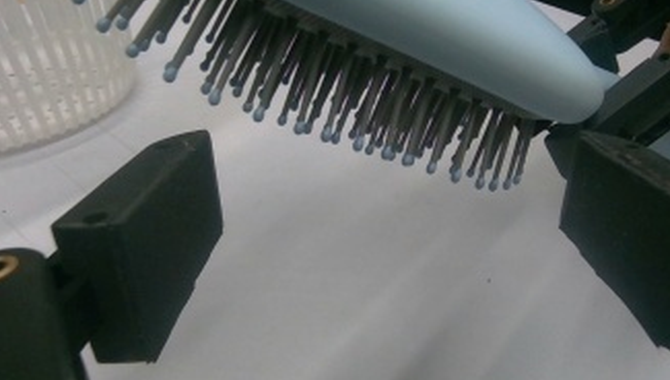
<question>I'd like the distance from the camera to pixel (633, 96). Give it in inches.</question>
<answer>4.3 inches</answer>
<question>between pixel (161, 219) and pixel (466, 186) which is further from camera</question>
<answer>pixel (466, 186)</answer>
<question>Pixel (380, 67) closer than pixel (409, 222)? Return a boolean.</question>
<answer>true</answer>
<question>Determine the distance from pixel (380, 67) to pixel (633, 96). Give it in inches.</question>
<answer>2.8 inches</answer>
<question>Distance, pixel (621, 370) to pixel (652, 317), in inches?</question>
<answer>4.7 inches</answer>
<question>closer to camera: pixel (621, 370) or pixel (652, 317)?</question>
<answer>pixel (652, 317)</answer>
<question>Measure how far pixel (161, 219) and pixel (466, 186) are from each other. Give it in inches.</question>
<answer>7.1 inches</answer>
